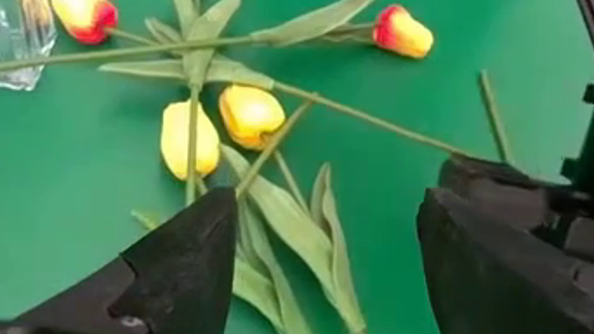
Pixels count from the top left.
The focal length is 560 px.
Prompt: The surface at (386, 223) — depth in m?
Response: 0.340 m

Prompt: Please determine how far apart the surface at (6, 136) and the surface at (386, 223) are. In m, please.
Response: 0.223 m

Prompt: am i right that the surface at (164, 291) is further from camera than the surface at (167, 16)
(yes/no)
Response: No

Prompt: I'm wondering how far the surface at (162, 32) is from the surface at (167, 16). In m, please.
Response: 0.029 m

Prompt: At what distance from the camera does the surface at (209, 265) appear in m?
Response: 0.088 m

